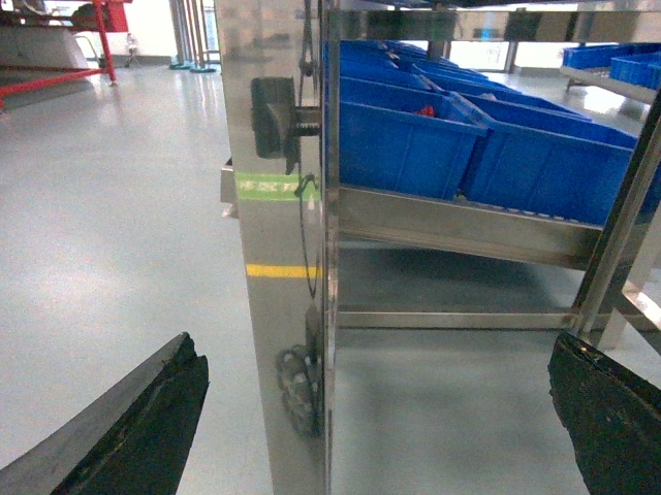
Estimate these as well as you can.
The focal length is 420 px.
Does the point at (x=412, y=453) appear closer to the camera than the point at (x=586, y=212) in this picture? yes
